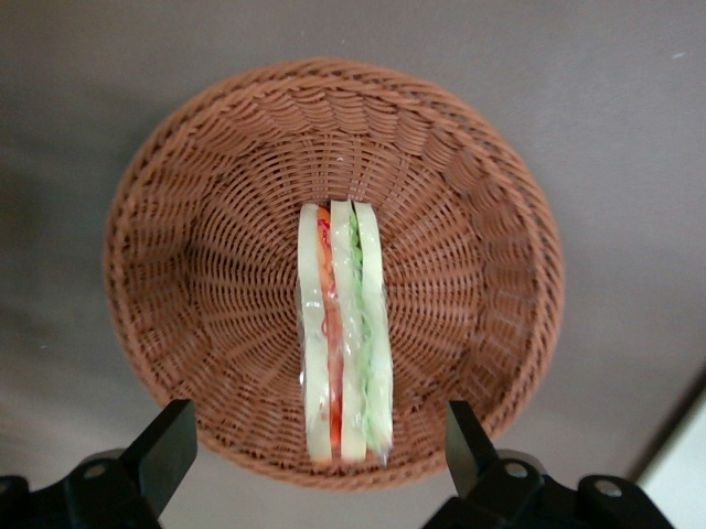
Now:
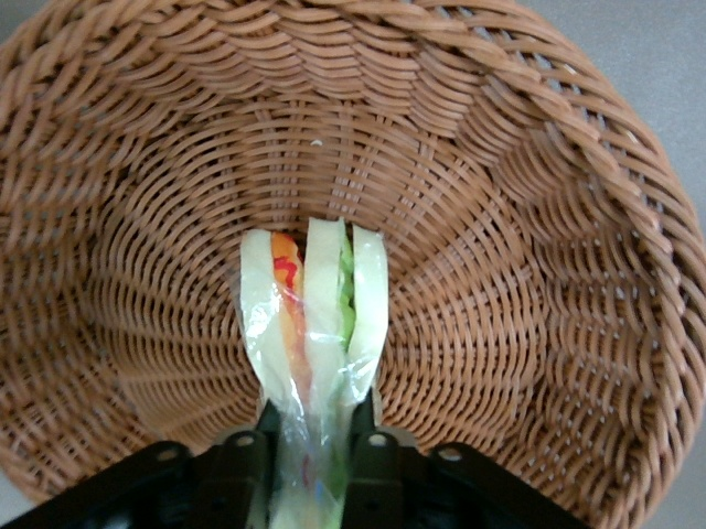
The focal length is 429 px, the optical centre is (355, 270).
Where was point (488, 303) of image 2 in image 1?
[444, 256]
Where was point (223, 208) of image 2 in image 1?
[282, 199]
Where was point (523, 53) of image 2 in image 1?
[450, 113]
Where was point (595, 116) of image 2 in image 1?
[488, 144]
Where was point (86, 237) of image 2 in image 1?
[190, 219]
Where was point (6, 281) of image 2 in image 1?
[147, 245]
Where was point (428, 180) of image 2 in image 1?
[406, 180]
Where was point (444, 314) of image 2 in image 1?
[418, 263]
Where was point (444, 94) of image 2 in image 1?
[412, 132]
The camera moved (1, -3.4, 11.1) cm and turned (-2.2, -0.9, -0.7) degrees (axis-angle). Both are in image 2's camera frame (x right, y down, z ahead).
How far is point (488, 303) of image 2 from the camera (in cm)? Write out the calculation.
Same point in image 1: (444, 256)
Lens distortion: small
With the camera's turn undone = (444, 256) rotated by (2.2, 0.9, 0.7) degrees = (452, 241)
Parallax in y = 241 − 303 = -62 px
Pixels from centre = 241 − 270 = -29 px
Depth = (focal length × move down − pixels from centre × move ahead) ÷ parallax = (429 × (-3.4) − (-29) × 11.1) ÷ (-62) = (-1458.6 − (-321.9)) ÷ (-62) = -1136.7 ÷ (-62) = 18.3 cm
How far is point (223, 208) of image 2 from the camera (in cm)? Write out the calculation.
Same point in image 1: (282, 199)
Lens distortion: small
With the camera's turn undone = (282, 199) rotated by (2.2, 0.9, 0.7) degrees = (289, 181)
Parallax in x = 289 − 223 = 66 px
Pixels from centre = 289 − 355 = -66 px
Depth = (focal length × move right − pixels from centre × move ahead) ÷ parallax = (429 × 1 − (-66) × 11.1) ÷ 66 = (429 − (-732.6)) ÷ 66 = 1161.6 ÷ 66 = 17.6 cm
